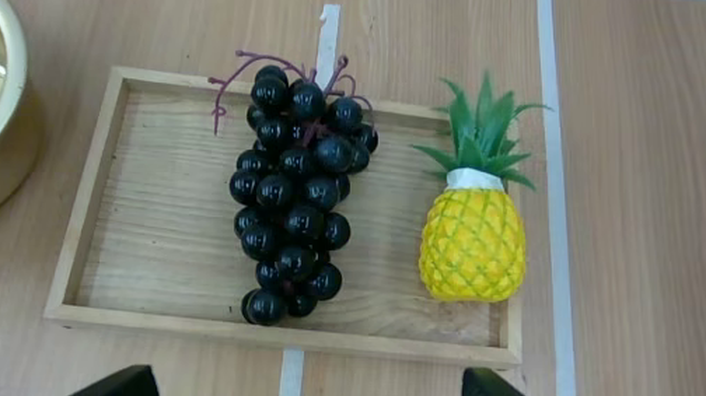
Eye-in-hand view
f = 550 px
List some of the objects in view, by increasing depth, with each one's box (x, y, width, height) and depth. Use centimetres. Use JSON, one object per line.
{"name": "yellow toy pineapple", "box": [415, 74, 130, 228], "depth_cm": 28.0}
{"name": "black grape bunch", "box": [210, 50, 168, 276], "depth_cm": 28.7}
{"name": "wooden tray", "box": [46, 67, 474, 301], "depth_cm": 31.8}

